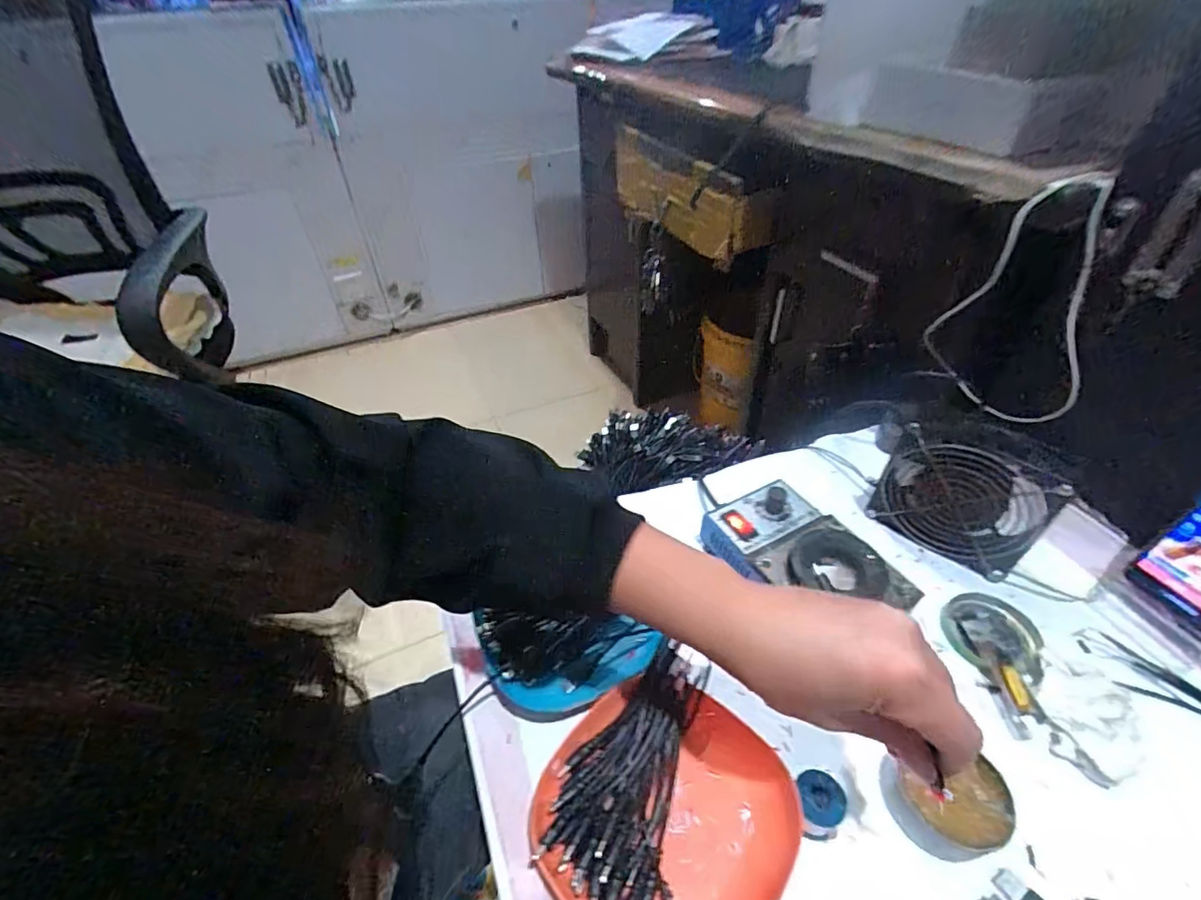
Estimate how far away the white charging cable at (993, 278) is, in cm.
48.3
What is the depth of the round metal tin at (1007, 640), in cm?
41.5
